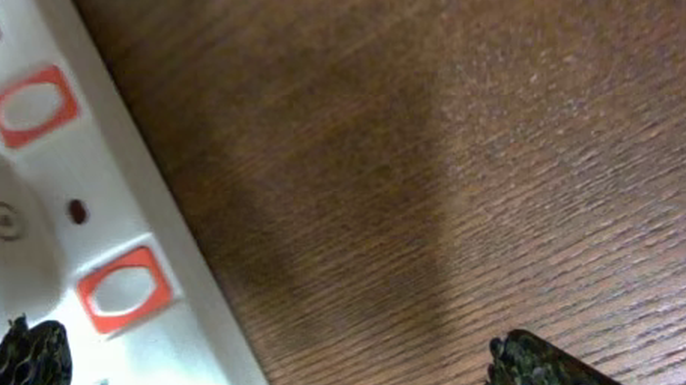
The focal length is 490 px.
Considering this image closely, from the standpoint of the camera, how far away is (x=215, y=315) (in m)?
0.13

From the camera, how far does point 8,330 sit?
98mm

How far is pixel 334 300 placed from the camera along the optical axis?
0.437 ft

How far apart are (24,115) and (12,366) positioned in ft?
0.25

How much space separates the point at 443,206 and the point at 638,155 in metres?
0.04

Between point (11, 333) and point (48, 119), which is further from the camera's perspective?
point (48, 119)

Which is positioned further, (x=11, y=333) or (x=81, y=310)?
(x=81, y=310)

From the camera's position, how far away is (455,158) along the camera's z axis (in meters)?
0.12

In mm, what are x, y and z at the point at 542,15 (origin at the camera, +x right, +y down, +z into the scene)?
(46, -41, 117)

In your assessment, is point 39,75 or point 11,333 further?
point 39,75

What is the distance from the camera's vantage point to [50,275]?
4.29 inches

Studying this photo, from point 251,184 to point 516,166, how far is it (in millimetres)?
68

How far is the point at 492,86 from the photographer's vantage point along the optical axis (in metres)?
0.12

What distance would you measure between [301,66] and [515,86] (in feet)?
0.18

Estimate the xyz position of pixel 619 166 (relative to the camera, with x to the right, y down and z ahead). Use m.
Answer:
(0.063, -0.006, 0.118)

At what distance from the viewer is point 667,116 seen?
11.5 cm

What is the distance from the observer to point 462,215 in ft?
0.41

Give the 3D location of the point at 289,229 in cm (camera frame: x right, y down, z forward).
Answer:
(-1.5, 1.0, 13.4)

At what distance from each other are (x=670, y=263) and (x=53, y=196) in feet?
0.49

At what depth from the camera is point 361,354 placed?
0.13m

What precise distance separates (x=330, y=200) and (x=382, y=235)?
1.6 cm
